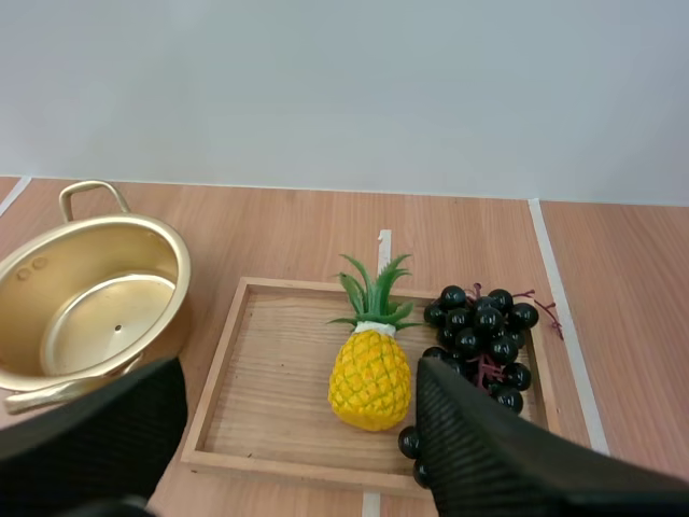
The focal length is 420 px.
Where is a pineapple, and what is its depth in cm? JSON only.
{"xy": [369, 393], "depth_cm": 26.7}
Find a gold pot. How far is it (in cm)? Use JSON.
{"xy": [94, 307], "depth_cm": 38.4}
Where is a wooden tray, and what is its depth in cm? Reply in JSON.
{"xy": [266, 422], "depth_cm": 31.3}
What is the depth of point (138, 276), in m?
0.405
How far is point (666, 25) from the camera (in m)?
0.318
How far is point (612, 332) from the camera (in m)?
0.360
